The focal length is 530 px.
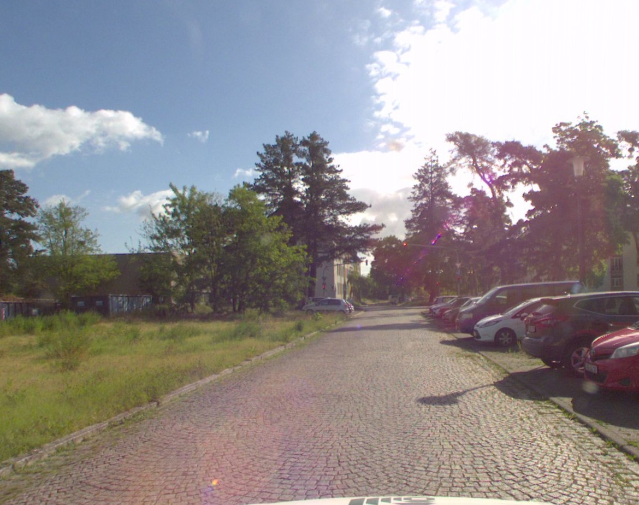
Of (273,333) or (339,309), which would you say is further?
(339,309)

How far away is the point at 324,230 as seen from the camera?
6617 centimetres

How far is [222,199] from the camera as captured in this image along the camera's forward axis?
4369cm

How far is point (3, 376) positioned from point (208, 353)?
4.48 m

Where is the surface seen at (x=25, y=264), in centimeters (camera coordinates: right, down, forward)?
(-3388, 165, 6734)

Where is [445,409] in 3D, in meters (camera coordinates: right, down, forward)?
(1.71, 2.07, 6.78)

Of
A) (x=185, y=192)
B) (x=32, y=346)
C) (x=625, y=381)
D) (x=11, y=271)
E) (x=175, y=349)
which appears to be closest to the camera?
(x=625, y=381)

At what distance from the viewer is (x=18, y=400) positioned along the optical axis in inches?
331

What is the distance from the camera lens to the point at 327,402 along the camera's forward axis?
756 cm

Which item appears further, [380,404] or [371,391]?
[371,391]

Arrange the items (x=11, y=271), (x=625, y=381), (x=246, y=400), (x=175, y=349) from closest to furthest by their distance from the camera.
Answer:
1. (x=625, y=381)
2. (x=246, y=400)
3. (x=175, y=349)
4. (x=11, y=271)

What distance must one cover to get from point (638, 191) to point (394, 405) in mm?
77635

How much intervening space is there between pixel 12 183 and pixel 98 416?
76423 mm

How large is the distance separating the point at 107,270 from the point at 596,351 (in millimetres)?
74835

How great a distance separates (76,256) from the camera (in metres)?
68.8

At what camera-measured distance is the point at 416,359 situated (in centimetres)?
1217

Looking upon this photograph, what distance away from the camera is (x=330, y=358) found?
13.2 metres

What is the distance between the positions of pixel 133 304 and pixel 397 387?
3378 centimetres

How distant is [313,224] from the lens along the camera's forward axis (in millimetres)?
60066

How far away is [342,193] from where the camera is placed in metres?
63.1

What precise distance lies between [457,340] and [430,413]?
42.0 ft

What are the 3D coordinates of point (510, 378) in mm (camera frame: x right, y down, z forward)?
(3709, 2378, 9613)

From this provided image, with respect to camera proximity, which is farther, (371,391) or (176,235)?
(176,235)
